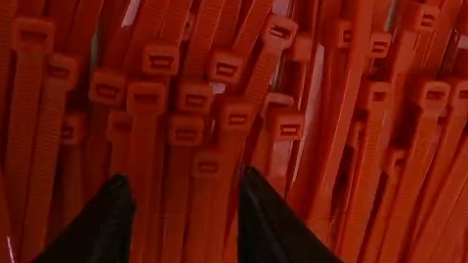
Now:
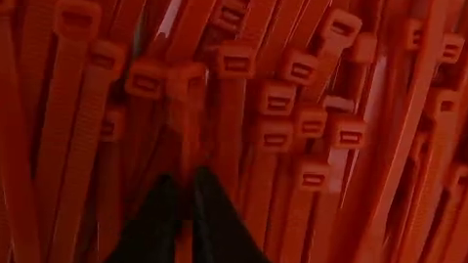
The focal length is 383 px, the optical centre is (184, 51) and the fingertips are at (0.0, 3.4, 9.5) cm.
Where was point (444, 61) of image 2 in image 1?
[373, 56]
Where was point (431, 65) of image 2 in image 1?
[361, 61]
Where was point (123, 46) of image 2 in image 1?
[78, 58]
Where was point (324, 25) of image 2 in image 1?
[265, 30]
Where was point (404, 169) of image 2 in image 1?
[343, 155]
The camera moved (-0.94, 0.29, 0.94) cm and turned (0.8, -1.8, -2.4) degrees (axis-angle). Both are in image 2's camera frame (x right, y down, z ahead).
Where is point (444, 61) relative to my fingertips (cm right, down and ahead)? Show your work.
In image 1: (373, 56)
Lens distortion: small
Corrected for the turn = (373, 56) rotated by (-0.8, 1.8, 2.4) degrees = (388, 70)
Disparity in x = 388 − 444 = -56 px
Pixels from centre = 388 − 184 = 204 px
Depth = (focal length × move right − pixels from centre × move ahead) ÷ disparity = (383 × (-0.94) − 204 × 0.94) ÷ (-56) = (-360.02 − 191.76) ÷ (-56) = -551.78 ÷ (-56) = 9.9 cm
Right of the camera = (x − centre x) × depth ÷ focal length = (444 − 184) × 9.9 ÷ 383 = 6.7 cm
Down from the camera = (y − centre y) × depth ÷ focal length = (61 − 51) × 9.9 ÷ 383 = 0.3 cm
Offset = (right, down, depth) − fingertips = (6.7, 0.3, 9.9) − (0.0, 3.4, 9.5) = (6.7, -3.1, 0.4) cm
Between the fingers? no
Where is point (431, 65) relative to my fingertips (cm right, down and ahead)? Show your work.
In image 1: (361, 61)
Lens distortion: small
Corrected for the turn = (361, 61) rotated by (-0.8, 1.8, 2.4) degrees = (375, 74)
Disparity in x = 375 − 431 = -56 px
Pixels from centre = 375 − 184 = 191 px
Depth = (focal length × move right − pixels from centre × move ahead) ÷ disparity = (383 × (-0.94) − 191 × 0.94) ÷ (-56) = (-360.02 − 179.54) ÷ (-56) = -539.56 ÷ (-56) = 9.6 cm
Right of the camera = (x − centre x) × depth ÷ focal length = (431 − 184) × 9.6 ÷ 383 = 6.2 cm
Down from the camera = (y − centre y) × depth ÷ focal length = (65 − 51) × 9.6 ÷ 383 = 0.4 cm
Offset = (right, down, depth) − fingertips = (6.2, 0.4, 9.6) − (0.0, 3.4, 9.5) = (6.2, -3.0, 0.1) cm
Between the fingers? no
